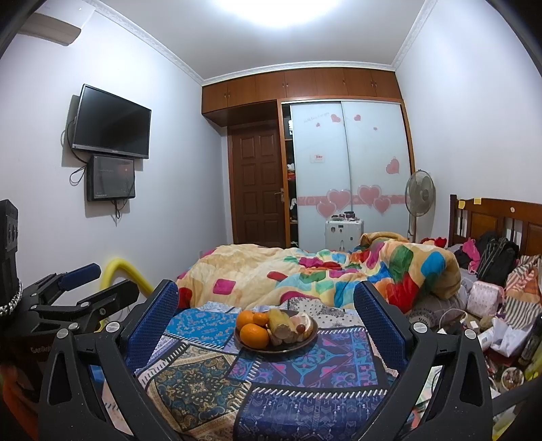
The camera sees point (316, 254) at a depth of 1.3 metres.
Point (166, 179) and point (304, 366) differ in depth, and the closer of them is point (304, 366).
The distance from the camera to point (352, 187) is 2.1 metres.
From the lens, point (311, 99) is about 2.1 metres away.
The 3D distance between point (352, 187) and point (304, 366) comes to 2.1 metres.
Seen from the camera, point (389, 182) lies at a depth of 2.0 metres.
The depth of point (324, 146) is 2.2 metres.
